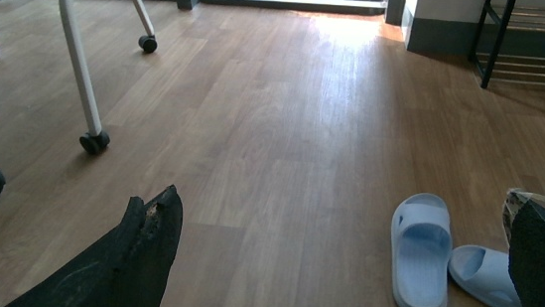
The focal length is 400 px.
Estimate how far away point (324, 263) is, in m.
0.657
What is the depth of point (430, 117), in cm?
100.6
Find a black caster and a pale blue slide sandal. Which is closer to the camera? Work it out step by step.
Black caster: pixel (95, 144), depth: about 85.6 cm
Pale blue slide sandal: pixel (421, 240), depth: about 65.6 cm
Comparison: 65.6 < 85.6
Answer: pale blue slide sandal
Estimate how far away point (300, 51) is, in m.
1.334
